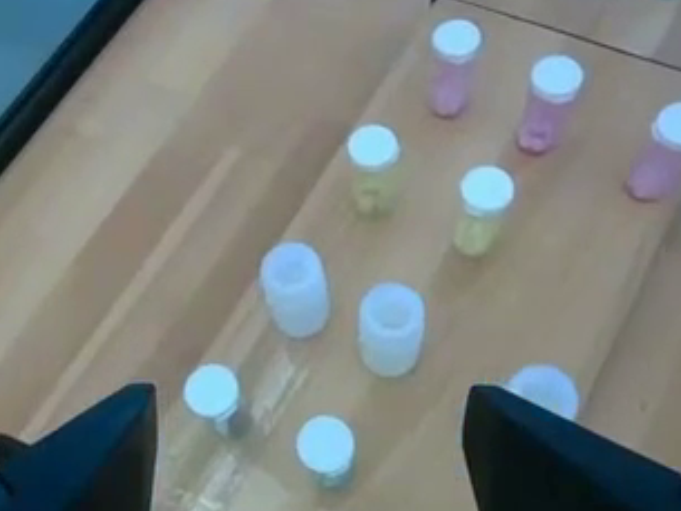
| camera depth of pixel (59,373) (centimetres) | 46.1 |
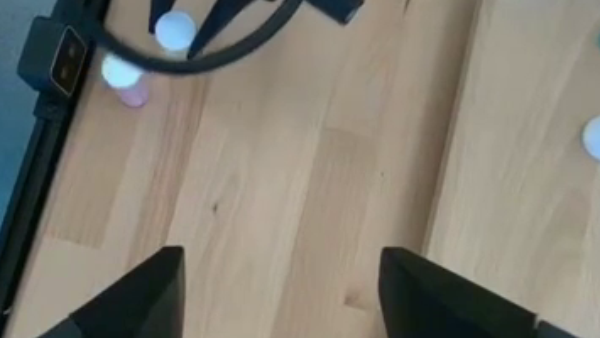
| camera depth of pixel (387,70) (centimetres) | 45.4 |
